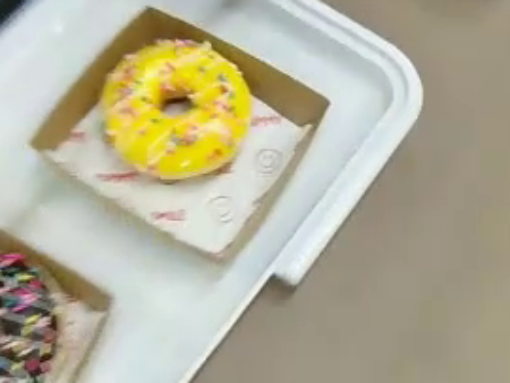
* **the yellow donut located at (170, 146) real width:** 3.6 inches
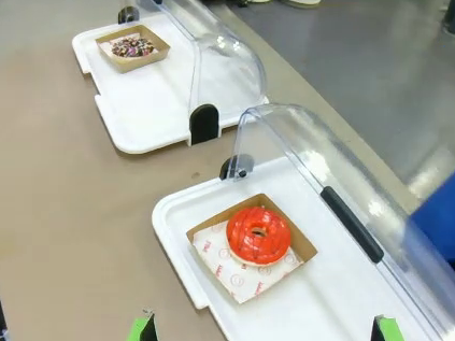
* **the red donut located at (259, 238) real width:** 3.5 inches
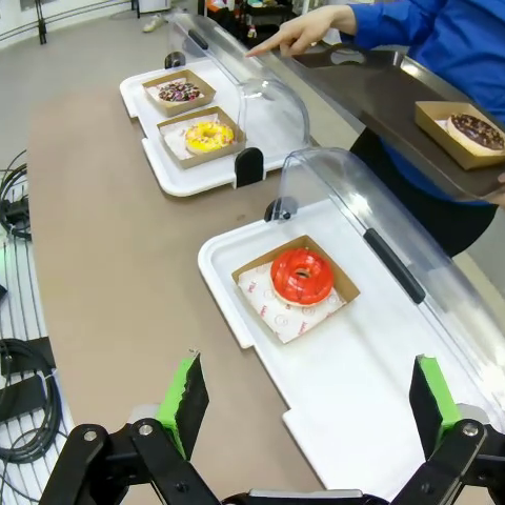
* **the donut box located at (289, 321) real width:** 5.4 inches
